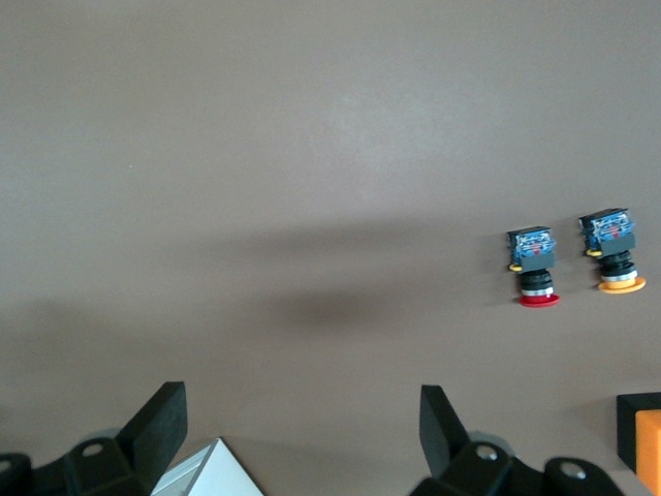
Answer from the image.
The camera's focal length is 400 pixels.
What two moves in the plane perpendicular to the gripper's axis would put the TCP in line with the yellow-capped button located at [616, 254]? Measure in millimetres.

right 292 millimetres, up 28 millimetres

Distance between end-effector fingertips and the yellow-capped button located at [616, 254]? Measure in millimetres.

372 millimetres

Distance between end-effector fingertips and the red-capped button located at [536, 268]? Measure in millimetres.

316 millimetres

